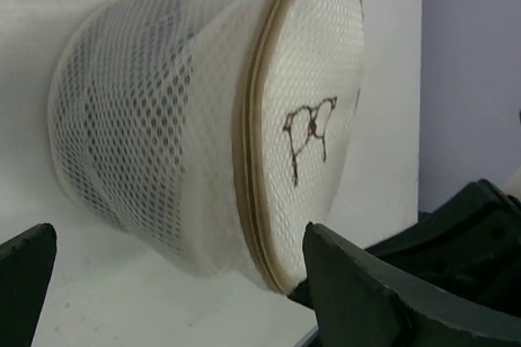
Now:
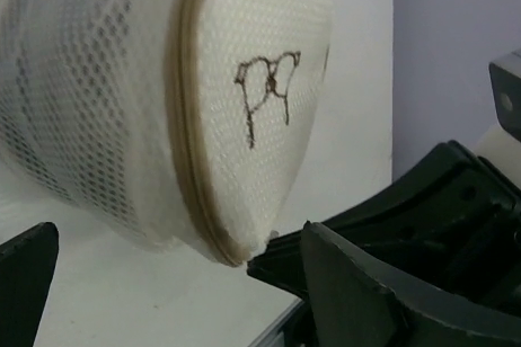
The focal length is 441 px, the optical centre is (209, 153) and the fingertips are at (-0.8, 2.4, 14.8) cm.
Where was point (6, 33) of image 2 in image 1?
[71, 79]
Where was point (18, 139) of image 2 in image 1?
[79, 173]
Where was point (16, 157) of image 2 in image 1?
[75, 188]
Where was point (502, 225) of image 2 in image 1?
out of view
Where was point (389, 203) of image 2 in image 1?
[422, 237]
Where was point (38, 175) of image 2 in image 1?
[94, 204]
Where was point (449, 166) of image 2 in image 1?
[479, 205]
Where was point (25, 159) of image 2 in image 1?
[83, 190]
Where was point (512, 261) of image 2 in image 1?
out of view
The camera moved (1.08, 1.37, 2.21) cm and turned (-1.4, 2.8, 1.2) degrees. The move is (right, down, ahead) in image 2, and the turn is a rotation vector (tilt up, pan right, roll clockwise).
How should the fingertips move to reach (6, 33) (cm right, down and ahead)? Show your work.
Match in image 1: (71, 79)
Lens distortion: small
Corrected for the turn = (71, 79) rotated by (1.4, -2.8, -1.2) degrees = (45, 70)
Disparity in x = 45 − 6 = 39 px
Pixels from centre = 45 − 209 = -164 px
Depth = (focal length × move right − pixels from centre × move ahead) / disparity = (441 × 1.08 − (-164) × 2.21) / 39 = (476.28 − (-362.44)) / 39 = 838.72 / 39 = 21.5 cm
Right of the camera = (x − centre x) × depth / focal length = (6 − 209) × 21.5 / 441 = -9.9 cm
Down from the camera = (y − centre y) × depth / focal length = (33 − 153) × 21.5 / 441 = -5.9 cm
Offset = (right, down, depth) − fingertips = (-9.9, -5.9, 21.5) − (-0.8, 2.4, 14.8) = (-9.1, -8.3, 6.7) cm
Between the fingers? no
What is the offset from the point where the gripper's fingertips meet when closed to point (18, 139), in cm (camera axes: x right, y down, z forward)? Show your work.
Match in image 1: (79, 173)
Lens distortion: small
Corrected for the turn = (79, 173) rotated by (1.4, -2.8, -1.2) degrees = (56, 165)
Disparity in x = 56 − 18 = 38 px
Pixels from centre = 56 − 209 = -153 px
Depth = (focal length × move right − pixels from centre × move ahead) / disparity = (441 × 1.08 − (-153) × 2.21) / 38 = (476.28 − (-338.13)) / 38 = 814.41 / 38 = 21.4 cm
Right of the camera = (x − centre x) × depth / focal length = (18 − 209) × 21.4 / 441 = -9.3 cm
Down from the camera = (y − centre y) × depth / focal length = (139 − 153) × 21.4 / 441 = -0.7 cm
Offset = (right, down, depth) − fingertips = (-9.3, -0.7, 21.4) − (-0.8, 2.4, 14.8) = (-8.5, -3.1, 6.6) cm
Between the fingers? no
